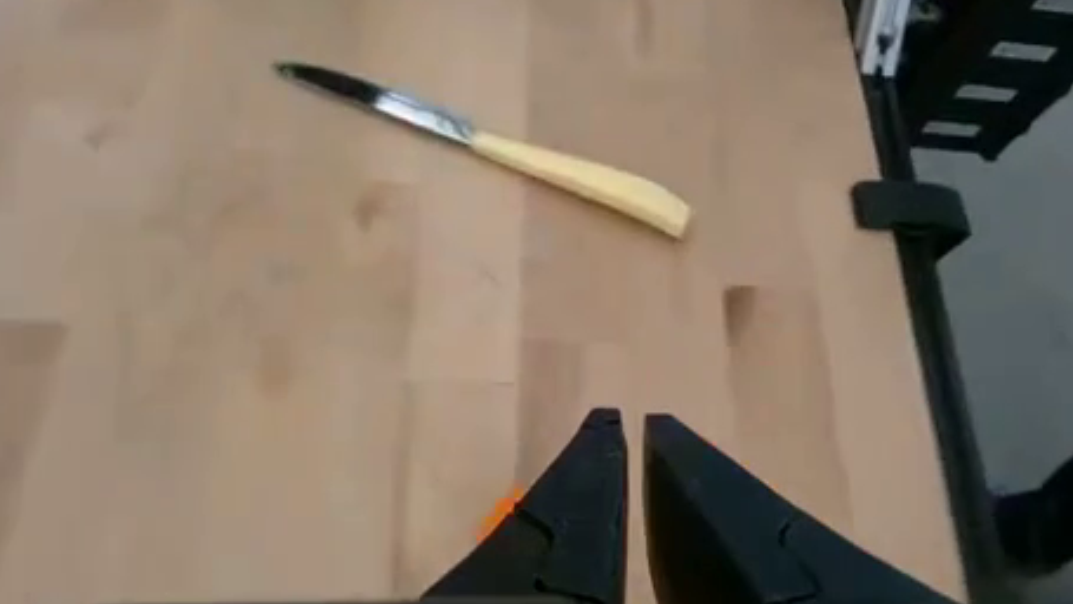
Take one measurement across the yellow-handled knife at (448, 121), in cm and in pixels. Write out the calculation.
Real size: about 20.3 cm
Endpoints: (307, 64), (687, 219)
Apparent size = sqrt((687 - 307)^2 + (219 - 64)^2) = 410 px
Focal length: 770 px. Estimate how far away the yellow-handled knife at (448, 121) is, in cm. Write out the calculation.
Distance from the camera = focal length * real size / apparent size = 770 * 20.3 / 410 = 38.1 cm
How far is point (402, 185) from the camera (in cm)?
35.8
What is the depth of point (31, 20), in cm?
37.5
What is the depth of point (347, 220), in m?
0.347
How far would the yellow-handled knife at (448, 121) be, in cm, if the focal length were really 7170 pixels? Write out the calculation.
Distance from the camera = focal length * real size / apparent size = 7170 * 20.3 / 410 = 355.0 cm
